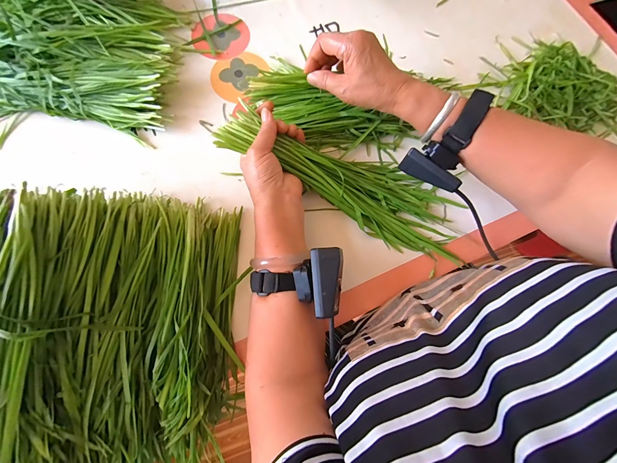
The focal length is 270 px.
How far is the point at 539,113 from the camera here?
16.24 inches

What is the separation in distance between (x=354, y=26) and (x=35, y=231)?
524 mm

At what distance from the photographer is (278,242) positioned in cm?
29.5

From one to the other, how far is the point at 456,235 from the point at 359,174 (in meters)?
0.155

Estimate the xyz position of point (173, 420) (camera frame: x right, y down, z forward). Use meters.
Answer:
(-0.135, 0.189, 0.273)

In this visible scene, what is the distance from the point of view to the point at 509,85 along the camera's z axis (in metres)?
0.428

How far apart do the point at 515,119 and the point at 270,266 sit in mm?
293

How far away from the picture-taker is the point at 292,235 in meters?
0.307

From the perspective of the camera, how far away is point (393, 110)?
315 millimetres

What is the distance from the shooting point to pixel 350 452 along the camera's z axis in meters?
0.172

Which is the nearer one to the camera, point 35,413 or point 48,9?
point 35,413

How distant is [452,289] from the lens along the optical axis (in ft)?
0.931

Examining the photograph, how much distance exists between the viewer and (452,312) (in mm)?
254

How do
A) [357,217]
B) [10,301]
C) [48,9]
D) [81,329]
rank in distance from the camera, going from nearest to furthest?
[10,301], [81,329], [357,217], [48,9]

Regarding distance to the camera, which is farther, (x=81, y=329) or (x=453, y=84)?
(x=453, y=84)

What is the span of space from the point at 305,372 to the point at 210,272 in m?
0.156

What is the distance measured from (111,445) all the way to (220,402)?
103 millimetres

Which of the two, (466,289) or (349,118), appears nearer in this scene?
(466,289)

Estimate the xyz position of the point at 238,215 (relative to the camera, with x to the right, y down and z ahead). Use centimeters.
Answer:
(-9.3, -2.1, 36.4)

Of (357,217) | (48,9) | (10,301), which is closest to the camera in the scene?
(10,301)

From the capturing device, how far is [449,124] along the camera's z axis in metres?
0.296

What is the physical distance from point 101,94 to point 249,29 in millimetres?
256

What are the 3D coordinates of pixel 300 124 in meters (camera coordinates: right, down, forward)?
(-0.011, -0.151, 0.385)
